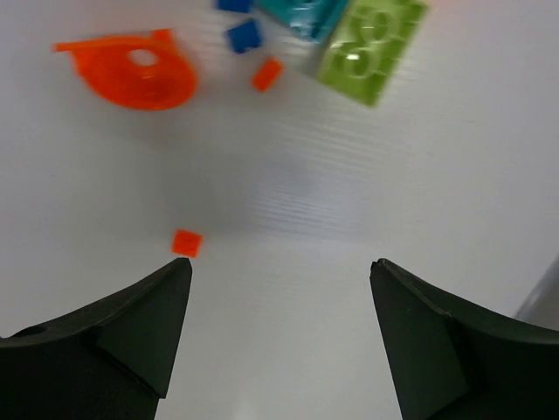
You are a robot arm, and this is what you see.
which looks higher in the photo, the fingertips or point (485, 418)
In the photo, the fingertips appear higher than point (485, 418).
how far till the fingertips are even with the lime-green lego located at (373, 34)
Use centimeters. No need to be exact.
7 centimeters or so.
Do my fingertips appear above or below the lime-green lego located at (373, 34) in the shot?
The fingertips appear below the lime-green lego located at (373, 34) in the shot.
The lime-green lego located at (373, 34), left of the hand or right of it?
right
